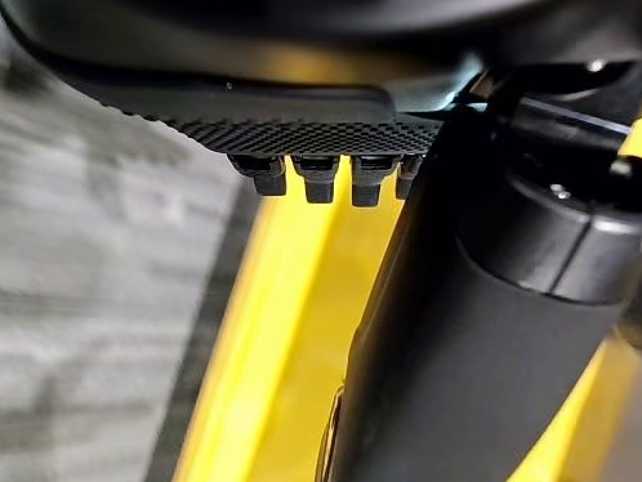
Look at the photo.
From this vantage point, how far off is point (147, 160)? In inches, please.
25.3 in, roughly.
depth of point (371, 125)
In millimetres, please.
Point (371, 125) sits about 88 mm away.
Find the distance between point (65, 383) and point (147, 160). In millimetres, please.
It's about 367 mm.
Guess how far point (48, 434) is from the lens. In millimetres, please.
635 mm, roughly.
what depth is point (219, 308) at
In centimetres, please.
It's roughly 78.6 cm from the lens.
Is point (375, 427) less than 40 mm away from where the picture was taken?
no
